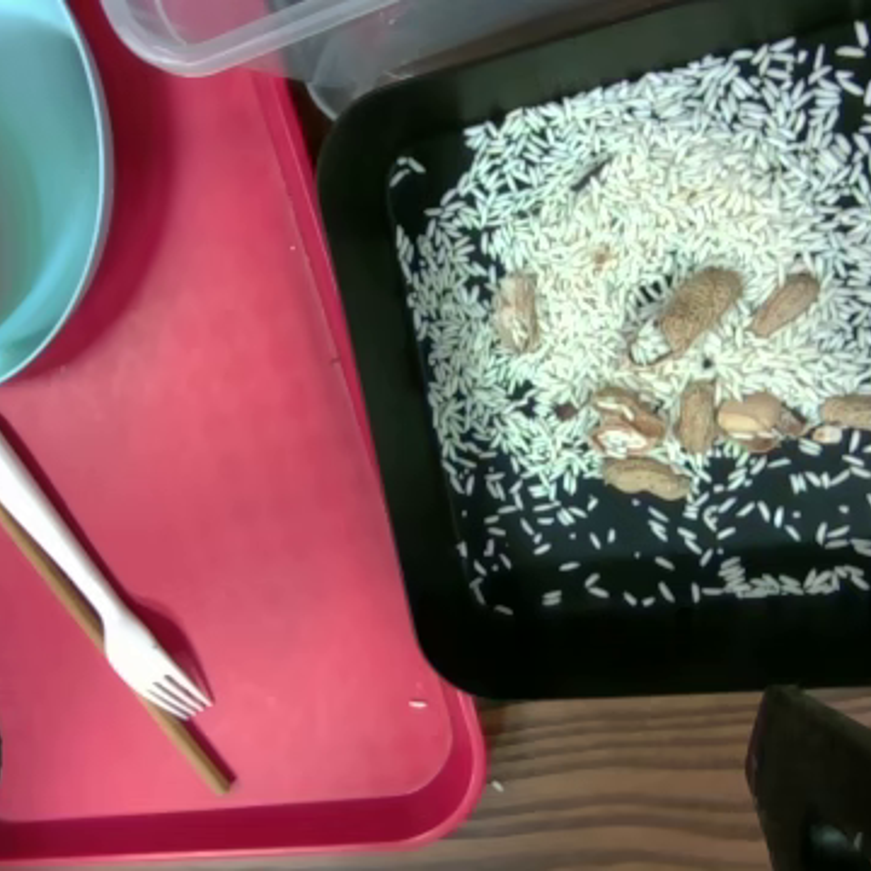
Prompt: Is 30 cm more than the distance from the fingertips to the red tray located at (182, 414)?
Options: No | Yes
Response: Yes

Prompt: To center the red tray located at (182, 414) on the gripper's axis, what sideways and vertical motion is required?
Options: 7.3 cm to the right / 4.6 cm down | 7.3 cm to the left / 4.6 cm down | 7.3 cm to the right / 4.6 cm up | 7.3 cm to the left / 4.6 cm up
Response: 7.3 cm to the left / 4.6 cm down

